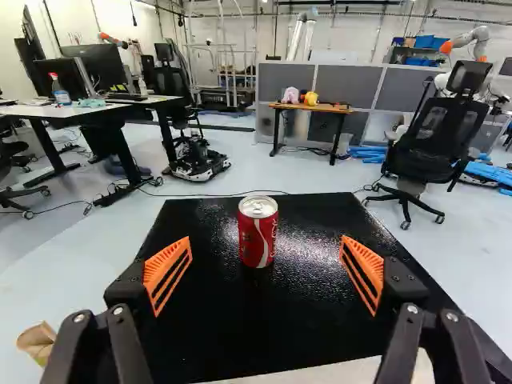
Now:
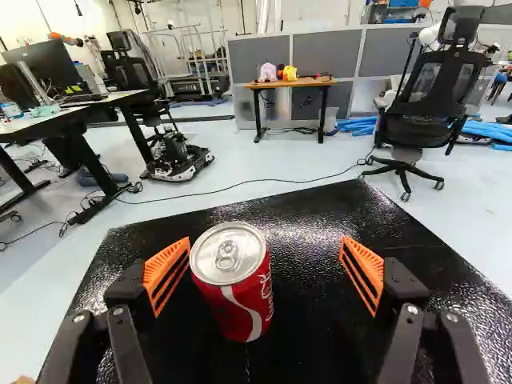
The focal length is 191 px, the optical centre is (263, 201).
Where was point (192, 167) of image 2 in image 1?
[210, 170]
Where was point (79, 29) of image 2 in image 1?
[124, 31]
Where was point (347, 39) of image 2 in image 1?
[368, 74]
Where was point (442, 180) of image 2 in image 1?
[442, 215]
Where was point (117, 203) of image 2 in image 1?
[138, 193]
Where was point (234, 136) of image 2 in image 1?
[251, 147]
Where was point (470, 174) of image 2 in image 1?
[472, 213]
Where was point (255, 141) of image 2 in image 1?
[271, 154]
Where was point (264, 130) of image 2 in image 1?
[280, 146]
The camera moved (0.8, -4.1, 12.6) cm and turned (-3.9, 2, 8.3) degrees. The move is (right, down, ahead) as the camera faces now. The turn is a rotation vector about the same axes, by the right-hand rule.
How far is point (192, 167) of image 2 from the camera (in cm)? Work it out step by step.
Same point in image 1: (210, 170)
Lens distortion: small
Corrected for the turn = (210, 170) rotated by (3.9, -2, -8.3) degrees = (197, 165)
Disparity in x = 197 - 192 = 5 px, too small to triangulate
Depth: about 195.0 cm
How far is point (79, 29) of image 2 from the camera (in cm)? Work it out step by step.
Same point in image 1: (124, 31)
Lens distortion: too large to triangulate
Depth: about 517.5 cm
